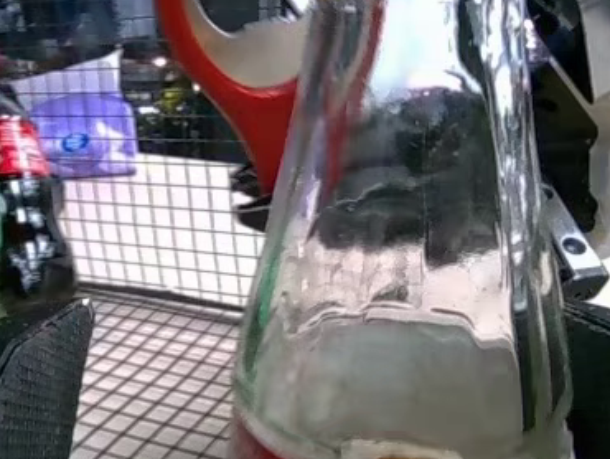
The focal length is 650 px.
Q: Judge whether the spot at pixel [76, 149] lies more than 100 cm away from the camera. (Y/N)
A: N
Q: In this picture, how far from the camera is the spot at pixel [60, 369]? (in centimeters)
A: 8.2 cm.
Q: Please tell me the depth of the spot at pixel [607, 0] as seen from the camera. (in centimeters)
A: Somewhere near 13.5 cm.
